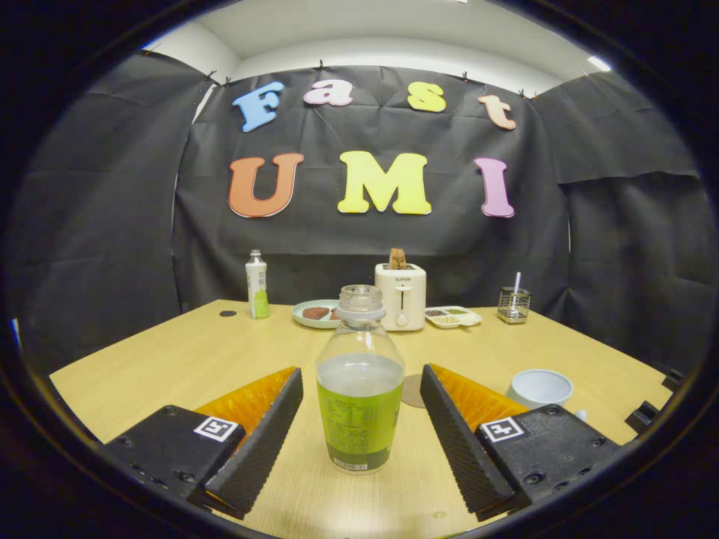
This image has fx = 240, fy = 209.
- larger camera distance the wooden table at pixel (173, 368) or the pale blue cup at pixel (541, 387): the wooden table
- larger camera distance the green label at pixel (261, 305) or the round brown coaster at pixel (413, 391): the green label
- larger camera distance the white toaster at pixel (402, 295) or the divided snack tray at pixel (451, 316): the divided snack tray
- larger camera distance the point at (427, 361) or the point at (460, 300): the point at (460, 300)
- larger camera distance the point at (344, 311) or the point at (238, 142): the point at (238, 142)
- the point at (311, 275) or the point at (492, 424) farther away: the point at (311, 275)
